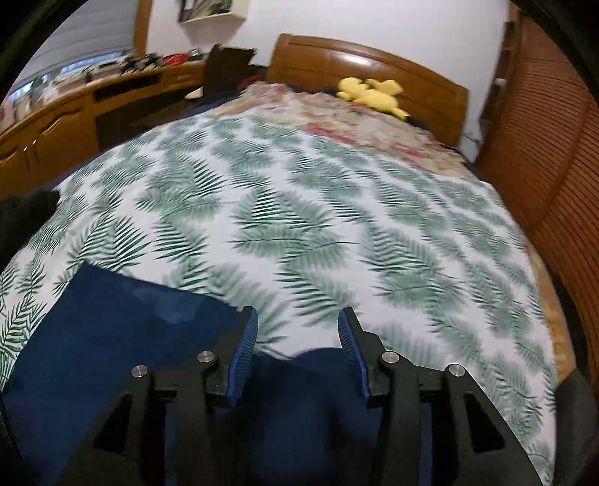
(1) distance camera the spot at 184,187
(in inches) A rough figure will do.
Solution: 14 inches
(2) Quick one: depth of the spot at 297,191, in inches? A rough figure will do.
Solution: 16 inches
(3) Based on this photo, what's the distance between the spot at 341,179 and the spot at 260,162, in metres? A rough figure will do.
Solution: 0.17 metres
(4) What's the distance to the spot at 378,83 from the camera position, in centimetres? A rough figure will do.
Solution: 103 centimetres
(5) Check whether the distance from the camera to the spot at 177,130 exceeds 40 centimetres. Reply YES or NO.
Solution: YES
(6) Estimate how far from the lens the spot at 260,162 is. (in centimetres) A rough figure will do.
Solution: 46 centimetres
